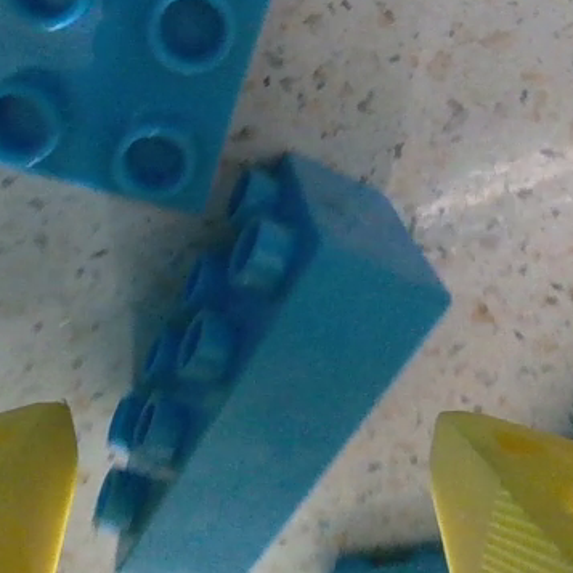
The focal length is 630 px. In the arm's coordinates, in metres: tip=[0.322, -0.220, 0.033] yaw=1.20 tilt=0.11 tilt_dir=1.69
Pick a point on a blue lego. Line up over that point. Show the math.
Blue lego: pixel (299, 318)
Where the gripper would land: (252, 442)
Gap right in the image ≈ 0.004 m
Gap up in the image ≈ 0.027 m
Image right, in the arm's axes = (cos(yaw), sin(yaw)) = (cos(1.20), sin(1.20)) = (0.362, 0.932)
Image up, in the arm's axes = (-sin(yaw), cos(yaw)) = (-0.932, 0.362)
Move = gap right × image right + gap up × image up = 0.004 × (0.362, 0.932) + 0.027 × (-0.932, 0.362) = (-0.024, 0.014) m
New position = tip + move = (0.322, -0.220) + (-0.024, 0.014) = (0.298, -0.206) m
Distance to move = √((-0.024)² + 0.014²) = 0.028 m
Already lined up (within 0.02 m)? 0.028 ≥ 0.02, so no
